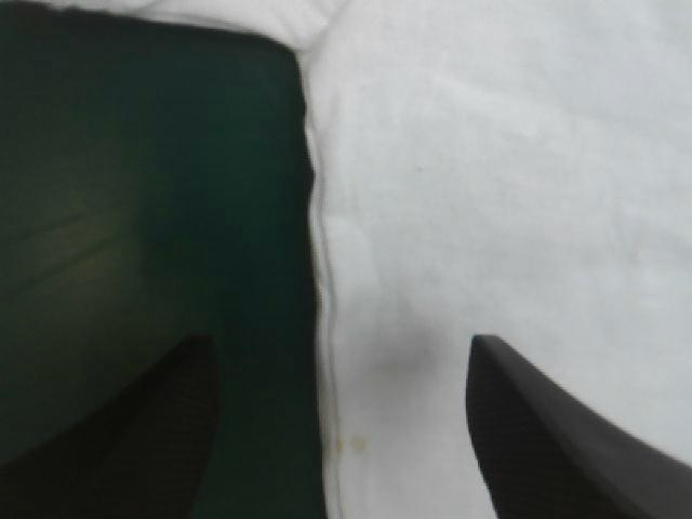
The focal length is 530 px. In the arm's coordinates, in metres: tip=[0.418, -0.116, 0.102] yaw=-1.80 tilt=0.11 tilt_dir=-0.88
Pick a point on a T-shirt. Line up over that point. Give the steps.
T-shirt: at (501, 143)
Where the gripper would land: (340, 323)
Error right in the image ≈ 0.042 m
Error up in the image ≈ 0.047 m
Image right, in the arm's axes = (cos(yaw), sin(yaw)) = (cos(-1.80), sin(-1.80)) = (-0.227, -0.974)
Image up, in the arm's axes = (-sin(yaw), cos(yaw)) = (0.974, -0.227)
Move = error right × image right + error up × image up = 0.042 × (-0.227, -0.974) + 0.047 × (0.974, -0.227) = (0.036, -0.052) m
Goal = tip + move = (0.418, -0.116) + (0.036, -0.052) = (0.454, -0.168) m
Length of the move = √(0.036² + (-0.052)²) = 0.063 m
Lined up already (within 0.02 m)? 0.063 ≥ 0.02, so no
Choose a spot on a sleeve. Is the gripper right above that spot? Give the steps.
Sleeve: at (292, 22)
Where the gripper would land: (340, 323)
Error right in the image ≈ -0.009 m
Error up in the image ≈ 0.077 m
Image right, in the arm's axes = (cos(yaw), sin(yaw)) = (cos(-1.80), sin(-1.80)) = (-0.227, -0.974)
Image up, in the arm's axes = (-sin(yaw), cos(yaw)) = (0.974, -0.227)
Move = error right × image right + error up × image up = -0.009 × (-0.227, -0.974) + 0.077 × (0.974, -0.227) = (0.077, -0.009) m
Goal = tip + move = (0.418, -0.116) + (0.077, -0.009) = (0.495, -0.125) m
Length of the move = √(0.077² + (-0.009)²) = 0.078 m
Lined up (within 0.02 m)? 0.078 ≥ 0.02, so no
